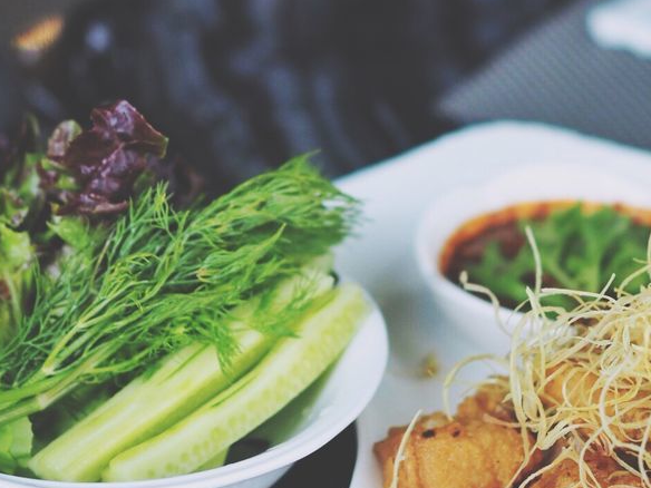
> The dill sprig located at (163, 286) to the cucumber stick located at (162, 397), how far? Answer in centimetres.
3 centimeters
> Quick one: depth of the dill sprig? Answer in centimetres.
54 centimeters
